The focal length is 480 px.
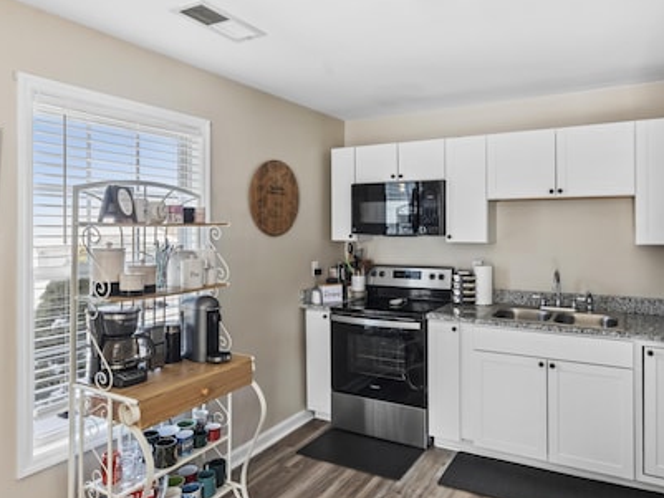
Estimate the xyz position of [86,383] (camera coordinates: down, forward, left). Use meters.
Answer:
(0.56, 2.13, 1.02)

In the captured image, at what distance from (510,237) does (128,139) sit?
2.52 m

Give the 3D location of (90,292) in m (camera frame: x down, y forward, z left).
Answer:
(0.18, 2.15, 1.02)

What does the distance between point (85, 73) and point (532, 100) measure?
2.75 m

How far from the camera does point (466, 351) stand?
9.84 feet

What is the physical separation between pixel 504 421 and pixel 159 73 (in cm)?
280

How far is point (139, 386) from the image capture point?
210cm

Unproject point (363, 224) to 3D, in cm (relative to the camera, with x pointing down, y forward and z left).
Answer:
(-19, 367, -26)

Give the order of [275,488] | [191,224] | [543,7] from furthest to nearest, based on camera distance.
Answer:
[275,488], [191,224], [543,7]

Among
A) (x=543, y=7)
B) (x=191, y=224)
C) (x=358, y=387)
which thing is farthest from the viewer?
(x=358, y=387)

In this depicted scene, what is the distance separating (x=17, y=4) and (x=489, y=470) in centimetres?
331

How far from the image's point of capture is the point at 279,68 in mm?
2786

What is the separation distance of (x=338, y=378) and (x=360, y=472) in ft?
2.32

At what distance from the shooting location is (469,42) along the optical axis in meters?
2.31

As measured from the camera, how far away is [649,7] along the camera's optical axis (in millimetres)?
1851

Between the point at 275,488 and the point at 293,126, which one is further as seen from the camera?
the point at 293,126

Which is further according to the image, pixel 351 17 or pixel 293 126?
pixel 293 126

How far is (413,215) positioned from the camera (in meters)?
3.44

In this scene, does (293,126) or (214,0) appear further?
(293,126)

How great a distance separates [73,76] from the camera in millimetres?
2217

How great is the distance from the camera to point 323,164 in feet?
12.7

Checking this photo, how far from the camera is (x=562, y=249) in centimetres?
318

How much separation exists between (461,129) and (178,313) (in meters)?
2.40
